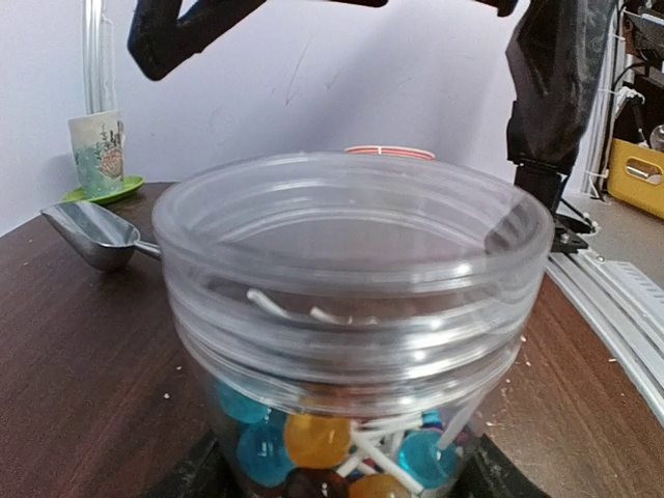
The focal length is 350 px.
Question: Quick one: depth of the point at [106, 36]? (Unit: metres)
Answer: 0.494 m

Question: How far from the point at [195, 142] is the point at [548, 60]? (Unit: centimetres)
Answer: 64.2 cm

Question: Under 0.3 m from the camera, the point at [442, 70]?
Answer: no

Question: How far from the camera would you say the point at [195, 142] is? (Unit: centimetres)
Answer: 60.3 cm

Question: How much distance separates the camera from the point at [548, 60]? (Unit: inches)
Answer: 3.3 in

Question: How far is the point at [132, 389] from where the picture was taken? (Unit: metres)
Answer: 0.158 m

